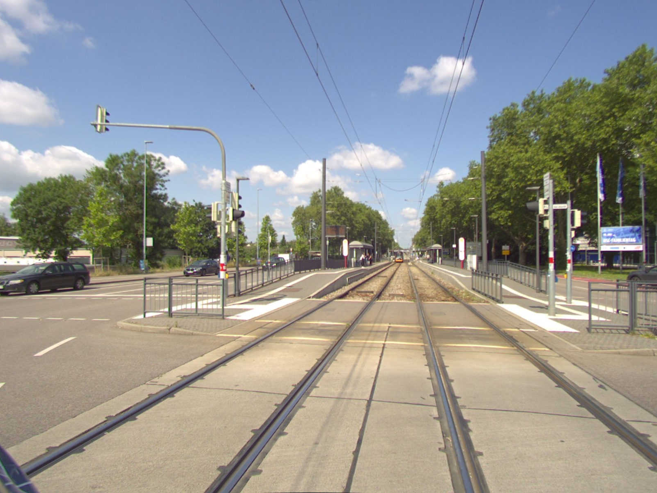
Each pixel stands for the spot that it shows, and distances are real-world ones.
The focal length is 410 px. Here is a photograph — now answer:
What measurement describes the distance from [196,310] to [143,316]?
1405mm

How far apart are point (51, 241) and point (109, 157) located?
13.8m

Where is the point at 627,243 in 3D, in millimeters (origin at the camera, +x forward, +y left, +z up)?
(37482, -26668, 255)

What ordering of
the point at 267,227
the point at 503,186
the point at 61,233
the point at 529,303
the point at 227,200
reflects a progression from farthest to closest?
the point at 267,227 > the point at 61,233 > the point at 503,186 > the point at 529,303 > the point at 227,200

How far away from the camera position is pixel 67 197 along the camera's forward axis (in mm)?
52962

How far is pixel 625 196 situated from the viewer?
42432 mm

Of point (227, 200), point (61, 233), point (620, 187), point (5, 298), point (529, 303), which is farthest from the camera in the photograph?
point (61, 233)

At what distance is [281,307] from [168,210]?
185ft

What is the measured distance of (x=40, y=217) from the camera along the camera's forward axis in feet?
175

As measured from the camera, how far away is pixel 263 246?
71.1 m

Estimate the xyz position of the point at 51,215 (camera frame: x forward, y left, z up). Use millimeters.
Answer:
(53685, 37147, 4105)

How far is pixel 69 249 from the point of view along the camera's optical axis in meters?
59.6

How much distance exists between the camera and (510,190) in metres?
44.7

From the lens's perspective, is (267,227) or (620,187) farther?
(267,227)

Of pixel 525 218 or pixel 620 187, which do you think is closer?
pixel 620 187

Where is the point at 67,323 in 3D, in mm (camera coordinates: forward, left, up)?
(9823, 6393, -1837)

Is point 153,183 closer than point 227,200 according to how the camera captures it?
No

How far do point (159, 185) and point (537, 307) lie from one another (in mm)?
59515

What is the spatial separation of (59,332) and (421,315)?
8.48m

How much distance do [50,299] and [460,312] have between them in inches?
627

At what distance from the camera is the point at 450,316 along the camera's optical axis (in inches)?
418

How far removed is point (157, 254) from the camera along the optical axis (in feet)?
191

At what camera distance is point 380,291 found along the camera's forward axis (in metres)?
19.6
